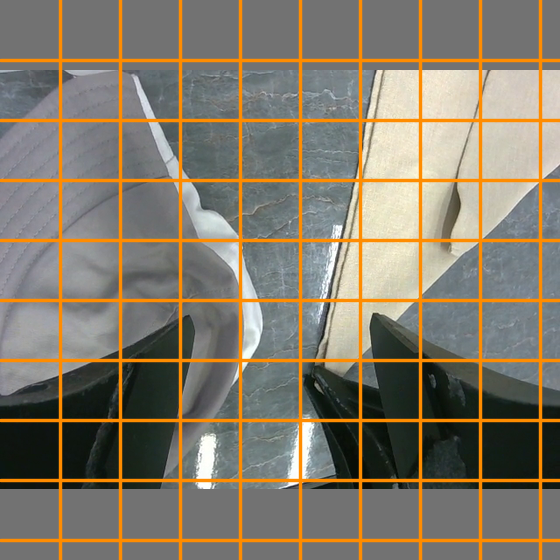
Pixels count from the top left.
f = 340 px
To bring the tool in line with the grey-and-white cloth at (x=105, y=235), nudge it left.
